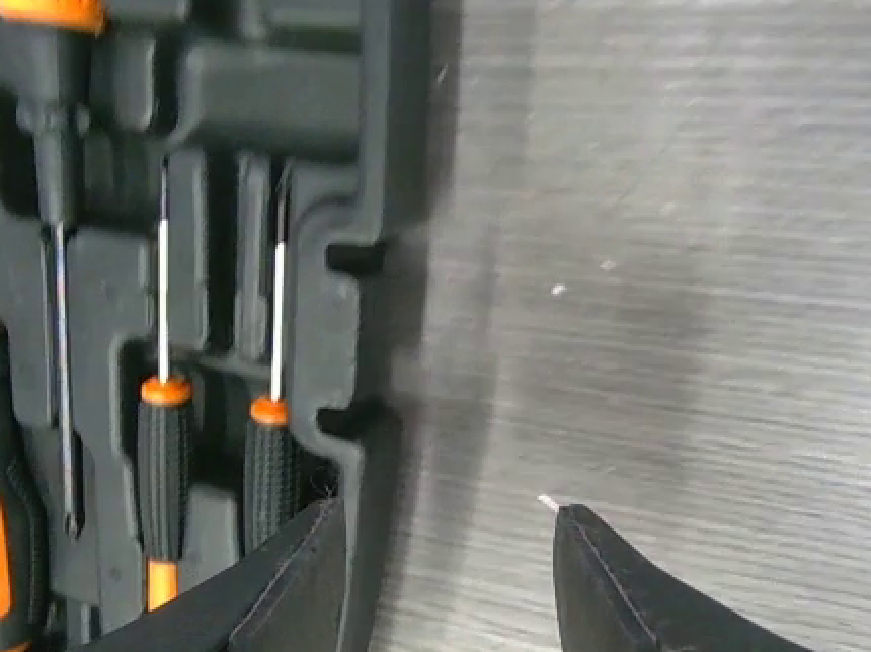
left/right shift for the small screwdriver at pixel 167,426: left by 6.6 centimeters
the tool case at pixel 260,55 sideways distance from gripper: left by 3.9 centimeters
the tool case at pixel 260,55 ahead of fingertips along the gripper's axis: 8.0 centimeters
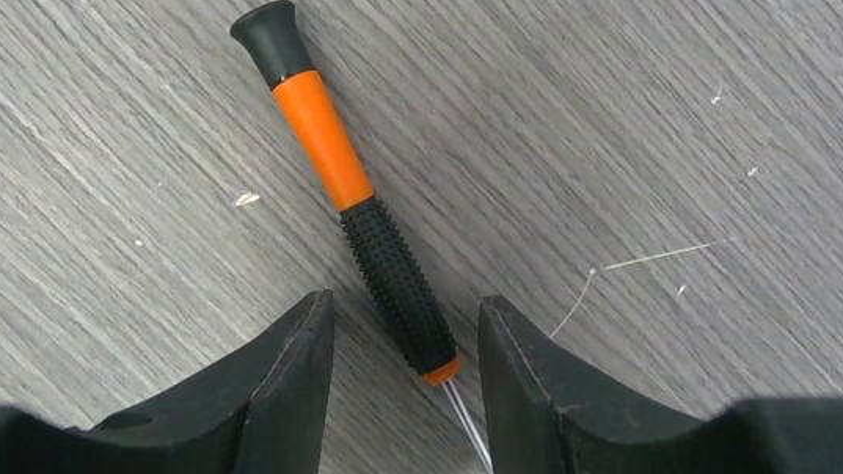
left/right shift for the small screwdriver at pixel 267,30: left by 3.0 centimeters
the small screwdriver ahead of fingertips along the gripper's axis: 3.8 centimeters
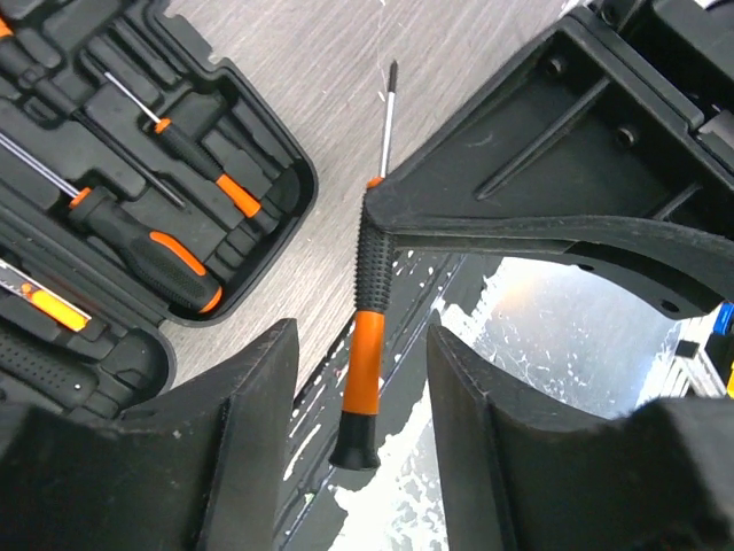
left/right shift for the tool case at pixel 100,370: left by 16.2 centimeters
the tool case ahead of fingertips along the gripper's axis: 4.7 centimeters
